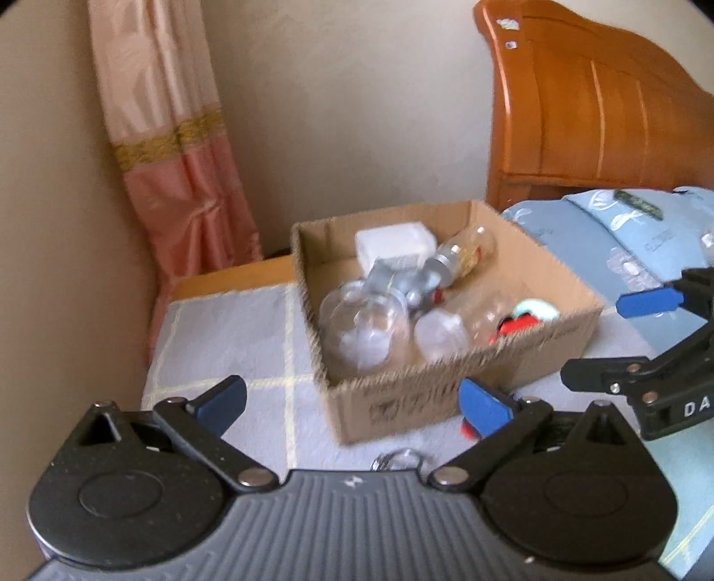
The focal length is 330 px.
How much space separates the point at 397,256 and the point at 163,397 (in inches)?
11.46

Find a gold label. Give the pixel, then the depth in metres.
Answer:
[464, 257], 0.355 metres

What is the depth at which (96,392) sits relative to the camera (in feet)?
1.34

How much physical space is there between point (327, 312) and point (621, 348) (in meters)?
0.33

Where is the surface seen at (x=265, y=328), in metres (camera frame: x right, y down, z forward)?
(-0.095, 0.030, 0.350)

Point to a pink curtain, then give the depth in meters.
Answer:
(179, 179), 0.535 meters

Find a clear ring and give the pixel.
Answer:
(397,461)

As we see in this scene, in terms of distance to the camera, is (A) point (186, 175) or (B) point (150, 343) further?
(B) point (150, 343)

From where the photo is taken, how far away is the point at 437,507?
0.166 ft

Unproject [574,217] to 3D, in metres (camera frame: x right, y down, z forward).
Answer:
(0.589, -0.218, 0.720)

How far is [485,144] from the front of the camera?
88.6cm

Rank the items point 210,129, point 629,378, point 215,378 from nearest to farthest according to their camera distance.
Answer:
point 629,378 → point 215,378 → point 210,129

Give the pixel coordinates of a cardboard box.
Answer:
[446,393]

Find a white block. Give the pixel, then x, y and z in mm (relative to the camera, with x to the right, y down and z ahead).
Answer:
[395,246], at (48, -61, 371)

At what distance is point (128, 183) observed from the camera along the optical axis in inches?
19.94

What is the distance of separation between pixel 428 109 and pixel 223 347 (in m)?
0.84

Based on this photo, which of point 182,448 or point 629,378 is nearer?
point 182,448

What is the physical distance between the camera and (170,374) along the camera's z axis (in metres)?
0.30

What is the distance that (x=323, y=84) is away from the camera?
742mm

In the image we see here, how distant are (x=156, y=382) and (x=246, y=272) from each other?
203mm

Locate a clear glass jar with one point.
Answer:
[364,329]

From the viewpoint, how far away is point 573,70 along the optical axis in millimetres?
616

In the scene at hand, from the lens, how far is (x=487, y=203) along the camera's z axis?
898 mm
